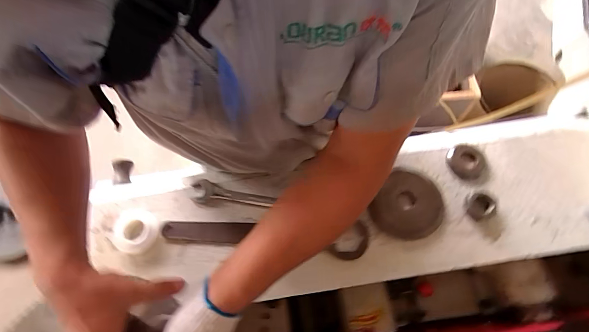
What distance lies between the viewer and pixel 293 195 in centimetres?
37.4

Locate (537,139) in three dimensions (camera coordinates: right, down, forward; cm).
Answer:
(46.5, -5.1, 59.6)

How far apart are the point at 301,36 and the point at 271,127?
4.00 inches

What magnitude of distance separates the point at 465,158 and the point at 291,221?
0.374m

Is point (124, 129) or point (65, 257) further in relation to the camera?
point (124, 129)

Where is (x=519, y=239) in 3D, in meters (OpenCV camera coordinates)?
(0.371, 0.121, 0.514)

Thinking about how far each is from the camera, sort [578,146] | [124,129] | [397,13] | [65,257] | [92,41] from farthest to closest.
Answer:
[124,129] > [578,146] > [65,257] > [92,41] > [397,13]

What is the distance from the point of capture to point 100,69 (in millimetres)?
255

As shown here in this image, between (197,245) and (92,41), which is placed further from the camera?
(197,245)

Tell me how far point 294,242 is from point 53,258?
26.6cm

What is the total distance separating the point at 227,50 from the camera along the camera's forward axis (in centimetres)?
20.8

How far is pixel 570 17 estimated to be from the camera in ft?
2.100

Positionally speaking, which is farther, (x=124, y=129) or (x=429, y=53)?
(x=124, y=129)

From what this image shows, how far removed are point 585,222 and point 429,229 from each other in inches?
10.33

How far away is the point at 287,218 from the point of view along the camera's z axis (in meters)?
0.366

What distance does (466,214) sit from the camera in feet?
1.744

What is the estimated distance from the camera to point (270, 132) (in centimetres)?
32.3

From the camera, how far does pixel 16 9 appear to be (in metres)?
0.200

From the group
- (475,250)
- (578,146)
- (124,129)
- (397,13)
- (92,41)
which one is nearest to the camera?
(397,13)

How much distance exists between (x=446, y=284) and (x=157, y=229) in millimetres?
620

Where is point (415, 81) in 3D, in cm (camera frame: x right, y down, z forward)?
(10.8, -7.5, 27.8)

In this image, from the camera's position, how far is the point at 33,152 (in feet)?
1.191

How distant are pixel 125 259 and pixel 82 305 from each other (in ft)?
0.602
